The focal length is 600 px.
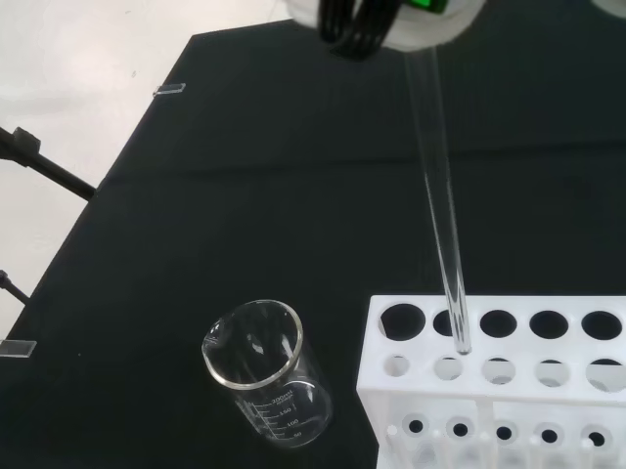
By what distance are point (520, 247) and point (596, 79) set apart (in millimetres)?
245

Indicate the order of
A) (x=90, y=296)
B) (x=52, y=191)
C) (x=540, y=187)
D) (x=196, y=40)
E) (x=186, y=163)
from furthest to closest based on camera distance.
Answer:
(x=52, y=191) > (x=196, y=40) > (x=186, y=163) > (x=90, y=296) > (x=540, y=187)

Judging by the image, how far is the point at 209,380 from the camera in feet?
1.655

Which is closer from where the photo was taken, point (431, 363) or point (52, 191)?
point (431, 363)

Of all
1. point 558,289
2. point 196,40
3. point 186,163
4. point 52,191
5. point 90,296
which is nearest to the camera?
point 558,289

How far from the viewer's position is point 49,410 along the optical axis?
0.528 meters

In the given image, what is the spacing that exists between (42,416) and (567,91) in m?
0.601

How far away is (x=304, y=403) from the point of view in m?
0.411

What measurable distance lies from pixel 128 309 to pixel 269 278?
0.144 metres

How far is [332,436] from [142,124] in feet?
1.774

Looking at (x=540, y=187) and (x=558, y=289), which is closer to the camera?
(x=558, y=289)

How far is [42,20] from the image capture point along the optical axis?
327.6cm

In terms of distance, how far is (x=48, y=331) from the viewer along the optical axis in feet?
1.947

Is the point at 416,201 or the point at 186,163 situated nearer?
the point at 416,201

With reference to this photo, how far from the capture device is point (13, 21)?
133.01 inches

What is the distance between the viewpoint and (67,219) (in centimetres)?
201.3

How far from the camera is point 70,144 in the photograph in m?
2.383

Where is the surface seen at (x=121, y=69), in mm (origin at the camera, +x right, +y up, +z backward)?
(-868, 743, -2696)

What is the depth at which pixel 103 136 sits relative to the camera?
2.360 m

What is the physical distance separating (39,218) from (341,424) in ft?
6.173

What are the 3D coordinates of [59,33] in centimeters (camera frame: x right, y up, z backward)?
(-132.2, 104.2, -310.9)

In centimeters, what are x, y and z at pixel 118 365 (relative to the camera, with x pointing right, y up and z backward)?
(-17.7, -11.8, -54.2)

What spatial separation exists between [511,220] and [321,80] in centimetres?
34.7
